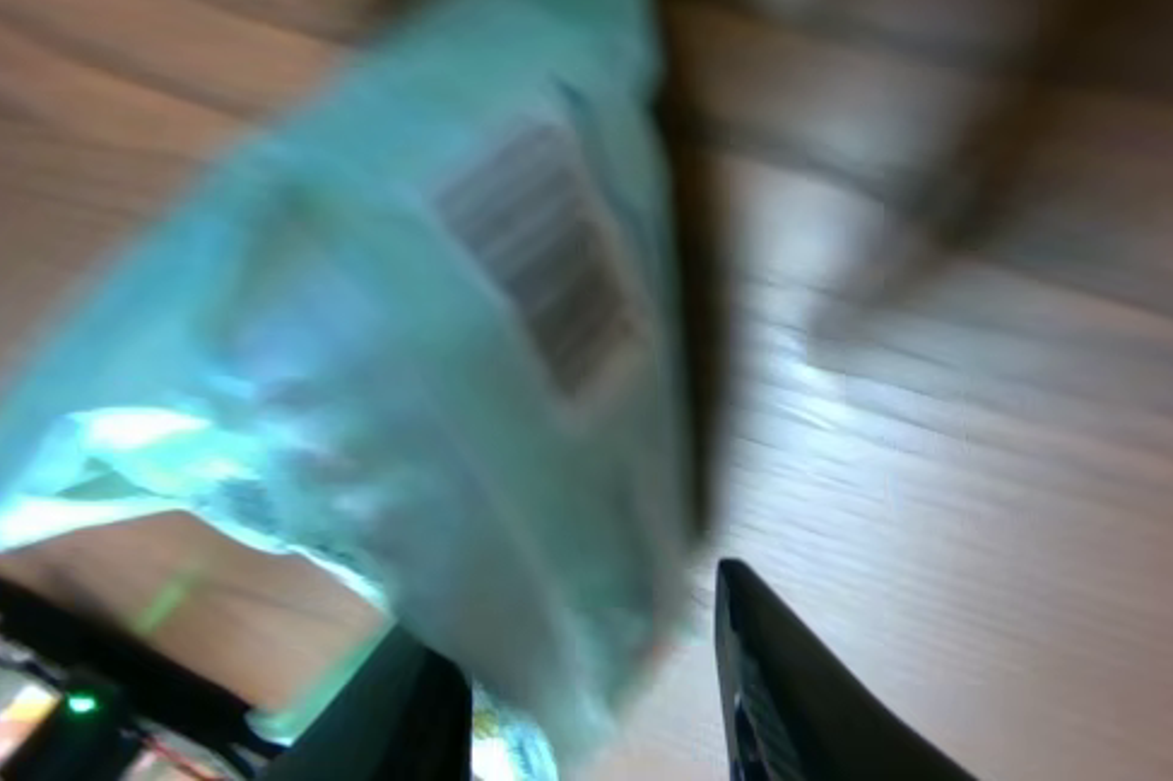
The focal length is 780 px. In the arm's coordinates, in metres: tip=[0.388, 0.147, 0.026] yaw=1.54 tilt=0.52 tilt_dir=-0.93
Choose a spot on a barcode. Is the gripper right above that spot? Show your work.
Barcode: pixel (519, 203)
Spot straight below the gripper: (566, 631)
Gap right in the image ≈ -0.012 m
Gap up in the image ≈ 0.050 m
Image right, in the arm's axes = (cos(yaw), sin(yaw)) = (cos(1.54), sin(1.54)) = (0.031, 1.000)
Image up, in the arm's axes = (-sin(yaw), cos(yaw)) = (-1.000, 0.031)
Move = gap right × image right + gap up × image up = -0.012 × (0.031, 1.000) + 0.050 × (-1.000, 0.031) = (-0.050, -0.010) m
Target = tip + move = (0.388, 0.147) + (-0.050, -0.010) = (0.338, 0.137) m
Length of the move = √((-0.050)² + (-0.010)²) = 0.051 m
Lined up (within 0.02 m)? 0.051 ≥ 0.02, so no
